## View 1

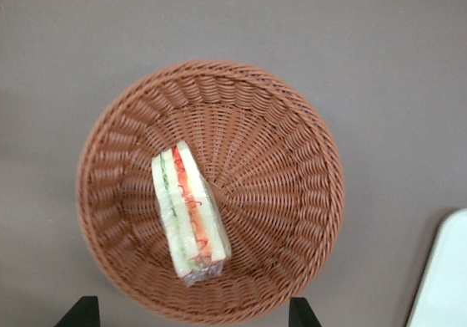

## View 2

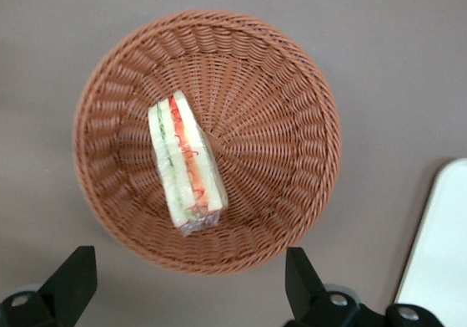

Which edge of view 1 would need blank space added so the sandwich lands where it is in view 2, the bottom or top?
bottom
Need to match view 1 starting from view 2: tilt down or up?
up
